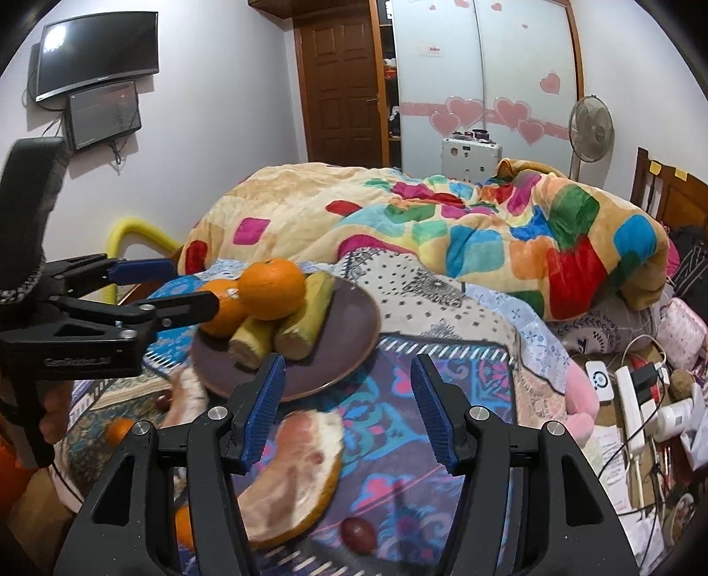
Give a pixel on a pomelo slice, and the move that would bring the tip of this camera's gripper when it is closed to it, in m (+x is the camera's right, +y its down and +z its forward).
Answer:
(297, 474), offset (-0.031, 0.074, 0.011)

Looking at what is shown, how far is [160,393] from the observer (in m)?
0.203

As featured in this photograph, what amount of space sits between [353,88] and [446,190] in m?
1.966

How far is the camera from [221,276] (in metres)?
0.480

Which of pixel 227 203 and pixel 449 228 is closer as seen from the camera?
pixel 449 228

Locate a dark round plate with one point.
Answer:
[354,337]

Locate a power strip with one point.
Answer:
(633,408)

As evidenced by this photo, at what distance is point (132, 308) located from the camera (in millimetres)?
104

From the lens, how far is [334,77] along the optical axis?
200.6cm

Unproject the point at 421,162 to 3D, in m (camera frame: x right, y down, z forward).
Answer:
(0.549, -0.962, 1.789)

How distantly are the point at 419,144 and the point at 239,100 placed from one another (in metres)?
1.395

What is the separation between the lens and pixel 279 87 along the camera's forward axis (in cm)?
200.1

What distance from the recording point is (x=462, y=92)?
1385mm

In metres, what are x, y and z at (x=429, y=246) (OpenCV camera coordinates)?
(0.157, -0.090, 0.494)

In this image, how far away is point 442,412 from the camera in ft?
0.253

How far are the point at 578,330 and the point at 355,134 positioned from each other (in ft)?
8.293

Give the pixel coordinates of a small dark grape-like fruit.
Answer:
[359, 534]

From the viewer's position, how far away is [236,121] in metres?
1.614

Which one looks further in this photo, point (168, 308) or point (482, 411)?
point (168, 308)

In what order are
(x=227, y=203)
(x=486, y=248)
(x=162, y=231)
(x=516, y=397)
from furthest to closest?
(x=162, y=231) > (x=227, y=203) > (x=486, y=248) > (x=516, y=397)

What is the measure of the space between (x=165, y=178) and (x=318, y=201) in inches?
44.31
